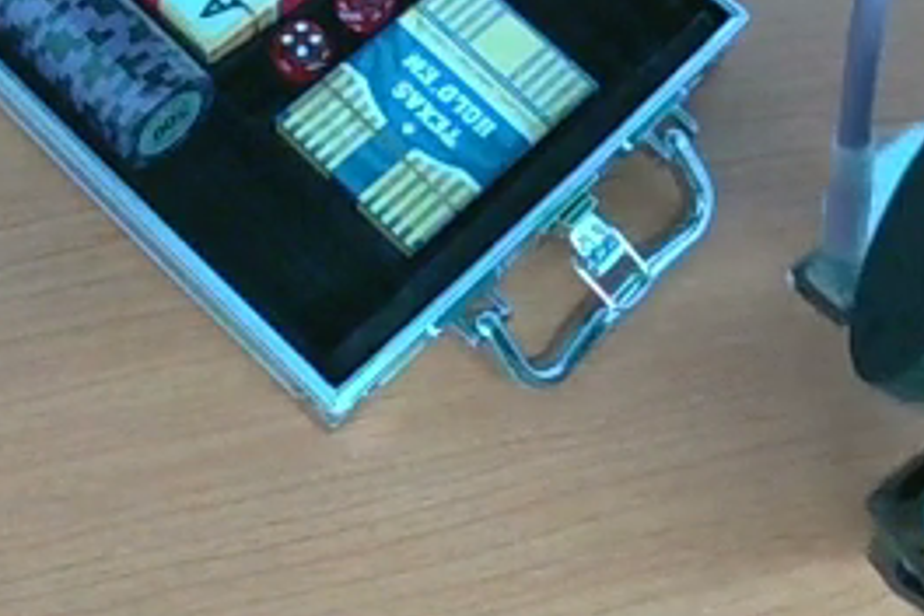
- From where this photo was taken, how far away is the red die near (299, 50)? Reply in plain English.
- Depth: 46.8 cm.
